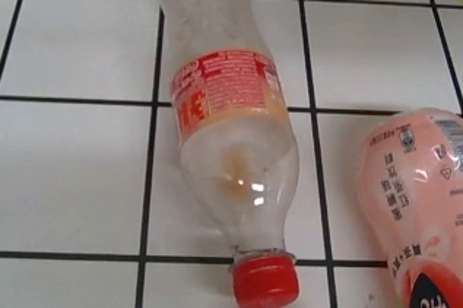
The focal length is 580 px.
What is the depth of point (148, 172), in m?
0.333
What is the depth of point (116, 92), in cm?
36.3
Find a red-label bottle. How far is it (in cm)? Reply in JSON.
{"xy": [228, 130], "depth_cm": 28.4}
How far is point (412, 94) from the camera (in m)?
0.379
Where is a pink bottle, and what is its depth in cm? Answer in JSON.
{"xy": [440, 218], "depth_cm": 26.5}
